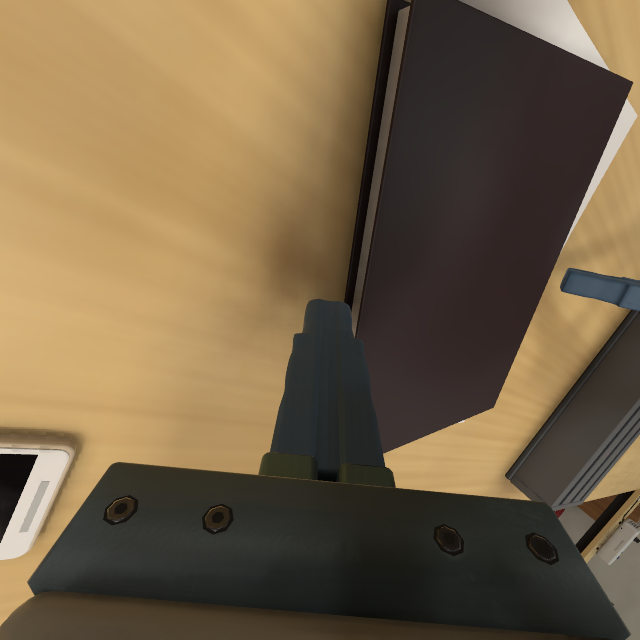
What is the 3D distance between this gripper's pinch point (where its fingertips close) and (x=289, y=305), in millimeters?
23

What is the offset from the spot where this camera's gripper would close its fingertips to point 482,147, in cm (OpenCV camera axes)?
(8.0, -8.7, 0.2)

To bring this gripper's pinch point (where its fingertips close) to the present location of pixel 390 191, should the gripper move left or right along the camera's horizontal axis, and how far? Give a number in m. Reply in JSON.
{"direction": "right", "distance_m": 0.029}

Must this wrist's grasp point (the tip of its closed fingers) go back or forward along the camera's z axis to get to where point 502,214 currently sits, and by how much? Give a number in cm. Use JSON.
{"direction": "forward", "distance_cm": 3.3}

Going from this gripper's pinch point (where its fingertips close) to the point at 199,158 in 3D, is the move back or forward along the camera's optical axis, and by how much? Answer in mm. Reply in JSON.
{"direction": "back", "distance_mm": 40}

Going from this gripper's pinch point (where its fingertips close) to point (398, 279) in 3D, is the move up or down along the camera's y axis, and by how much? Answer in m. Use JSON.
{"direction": "up", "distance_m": 0.020}

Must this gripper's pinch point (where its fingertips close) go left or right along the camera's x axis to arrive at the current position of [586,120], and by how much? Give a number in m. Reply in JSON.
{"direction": "right", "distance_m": 0.158}

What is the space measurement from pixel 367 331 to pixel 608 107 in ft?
0.679

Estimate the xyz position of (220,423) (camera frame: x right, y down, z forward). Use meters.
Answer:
(-0.057, 0.060, 0.190)

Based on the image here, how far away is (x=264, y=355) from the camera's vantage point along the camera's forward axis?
0.184 meters

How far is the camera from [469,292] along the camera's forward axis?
221 millimetres

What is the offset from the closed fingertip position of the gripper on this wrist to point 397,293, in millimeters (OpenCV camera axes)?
(40, -13, 19)

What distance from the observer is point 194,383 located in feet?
0.559

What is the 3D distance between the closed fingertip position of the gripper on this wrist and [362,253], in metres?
0.041

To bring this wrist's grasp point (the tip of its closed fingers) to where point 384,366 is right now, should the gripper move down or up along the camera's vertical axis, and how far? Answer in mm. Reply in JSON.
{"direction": "down", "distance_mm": 32}

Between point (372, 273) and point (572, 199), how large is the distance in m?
0.172

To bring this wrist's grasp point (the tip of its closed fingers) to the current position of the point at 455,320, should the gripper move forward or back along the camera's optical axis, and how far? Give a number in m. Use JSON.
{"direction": "forward", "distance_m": 0.059}

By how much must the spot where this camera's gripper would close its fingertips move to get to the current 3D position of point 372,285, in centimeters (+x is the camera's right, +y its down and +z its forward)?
(2.4, -1.6, 0.7)

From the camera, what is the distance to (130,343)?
0.479ft

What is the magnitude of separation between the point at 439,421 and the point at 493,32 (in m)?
0.254
